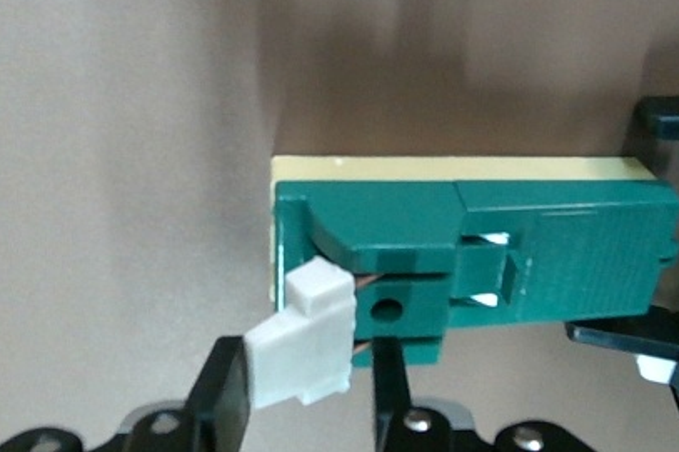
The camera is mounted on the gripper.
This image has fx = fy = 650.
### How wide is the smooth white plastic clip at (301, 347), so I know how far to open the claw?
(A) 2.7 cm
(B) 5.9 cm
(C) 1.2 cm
A

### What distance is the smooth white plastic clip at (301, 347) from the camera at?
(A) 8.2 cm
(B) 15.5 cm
B

